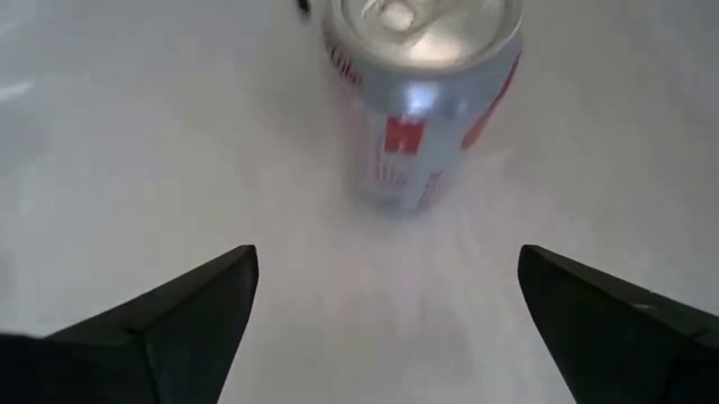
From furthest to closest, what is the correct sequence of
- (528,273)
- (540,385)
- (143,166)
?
(143,166)
(540,385)
(528,273)

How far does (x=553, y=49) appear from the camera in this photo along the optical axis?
240mm

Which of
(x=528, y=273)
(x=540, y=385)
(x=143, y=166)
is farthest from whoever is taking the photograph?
(x=143, y=166)

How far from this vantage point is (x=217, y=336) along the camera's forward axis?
80 mm

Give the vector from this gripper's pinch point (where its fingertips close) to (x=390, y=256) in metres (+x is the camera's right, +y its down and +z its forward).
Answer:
(0.008, 0.012, 0.093)

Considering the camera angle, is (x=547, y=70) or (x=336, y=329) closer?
(x=336, y=329)

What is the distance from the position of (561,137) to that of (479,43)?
0.477 feet

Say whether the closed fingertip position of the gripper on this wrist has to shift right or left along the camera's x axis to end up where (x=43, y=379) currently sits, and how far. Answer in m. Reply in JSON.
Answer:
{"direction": "left", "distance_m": 0.045}

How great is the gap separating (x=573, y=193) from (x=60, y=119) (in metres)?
0.320

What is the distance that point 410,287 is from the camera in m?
0.197

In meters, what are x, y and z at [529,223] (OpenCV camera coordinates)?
(0.098, 0.012, 0.206)

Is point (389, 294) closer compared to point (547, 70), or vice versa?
point (389, 294)

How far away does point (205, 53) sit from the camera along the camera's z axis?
0.243 metres

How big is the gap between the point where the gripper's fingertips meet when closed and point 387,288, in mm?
92

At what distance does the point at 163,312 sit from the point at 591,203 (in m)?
0.224

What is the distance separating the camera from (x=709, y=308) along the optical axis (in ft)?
0.628

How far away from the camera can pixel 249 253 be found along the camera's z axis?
96 mm

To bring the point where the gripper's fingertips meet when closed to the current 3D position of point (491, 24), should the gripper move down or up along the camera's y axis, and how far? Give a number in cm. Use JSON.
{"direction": "up", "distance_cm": 7.2}

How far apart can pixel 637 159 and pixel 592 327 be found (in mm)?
188

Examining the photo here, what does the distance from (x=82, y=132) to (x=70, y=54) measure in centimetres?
6.4

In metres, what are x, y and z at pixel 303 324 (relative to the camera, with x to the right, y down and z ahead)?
(-0.028, 0.065, 0.192)

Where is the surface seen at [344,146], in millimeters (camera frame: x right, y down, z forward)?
(-8, -34, 222)

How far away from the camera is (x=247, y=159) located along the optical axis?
22.0 centimetres

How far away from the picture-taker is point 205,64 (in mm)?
241

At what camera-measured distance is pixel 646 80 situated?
0.232m

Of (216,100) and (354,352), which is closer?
(354,352)

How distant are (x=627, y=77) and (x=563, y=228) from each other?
0.377ft
